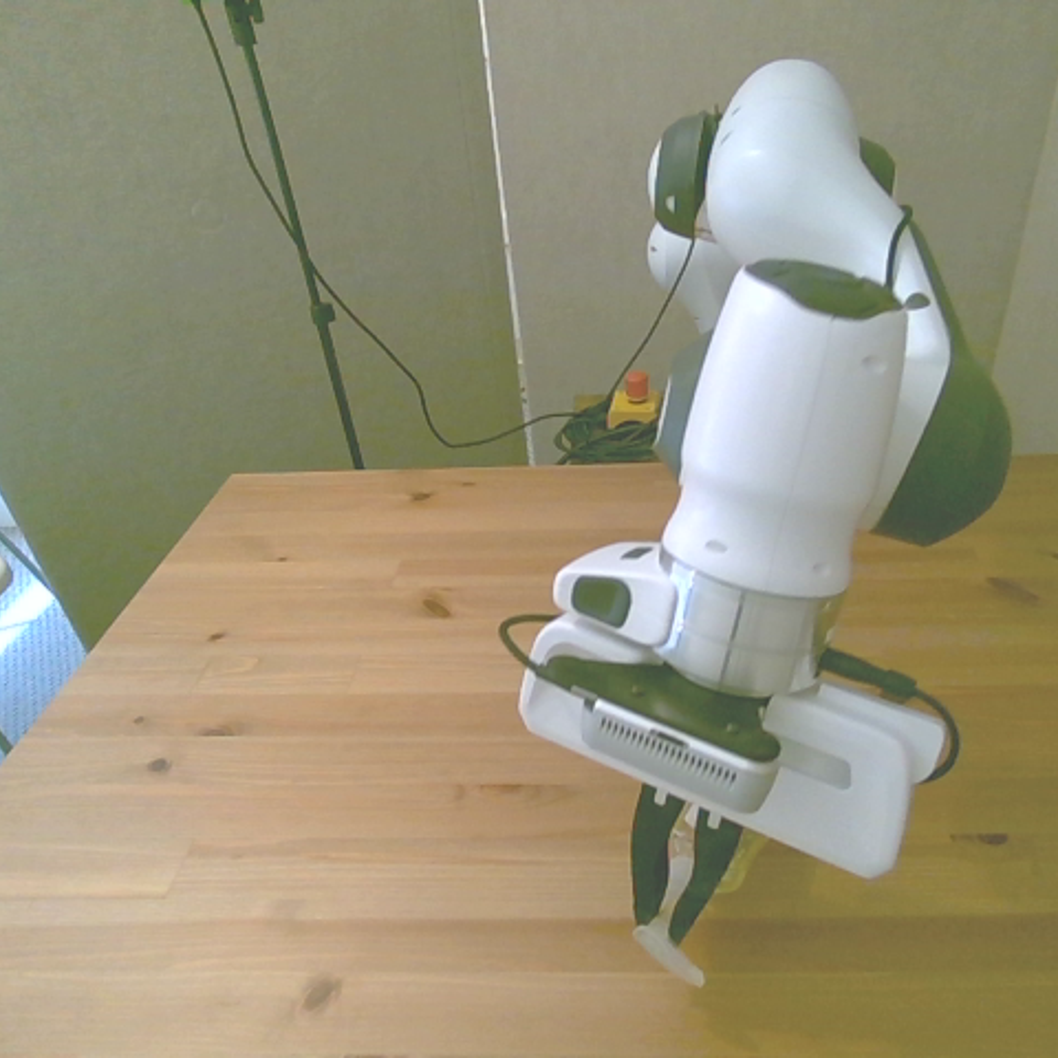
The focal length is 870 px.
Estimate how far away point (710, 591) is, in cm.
36.9
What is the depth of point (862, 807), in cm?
38.5
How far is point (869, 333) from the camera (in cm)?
33.9
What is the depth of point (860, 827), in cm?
38.7
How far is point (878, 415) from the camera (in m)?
0.348
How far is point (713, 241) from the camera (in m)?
0.613
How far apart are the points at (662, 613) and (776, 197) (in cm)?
31.7
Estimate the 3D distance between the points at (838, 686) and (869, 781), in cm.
4.3
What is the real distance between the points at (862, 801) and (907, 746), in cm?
3.3
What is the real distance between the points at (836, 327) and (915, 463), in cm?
11.9
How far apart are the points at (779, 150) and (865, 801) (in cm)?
40.4
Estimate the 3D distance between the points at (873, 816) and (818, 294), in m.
0.227
